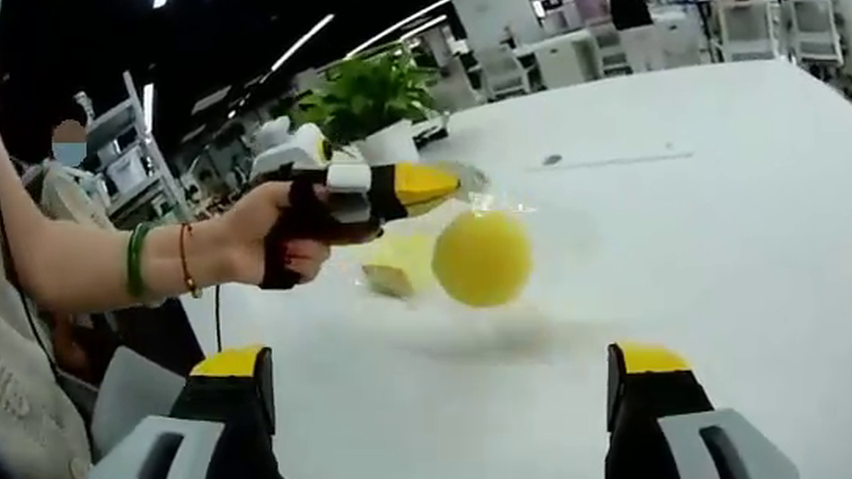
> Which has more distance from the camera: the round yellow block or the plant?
plant
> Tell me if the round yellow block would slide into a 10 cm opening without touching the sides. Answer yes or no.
Yes
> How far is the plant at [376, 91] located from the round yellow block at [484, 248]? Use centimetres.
63.8
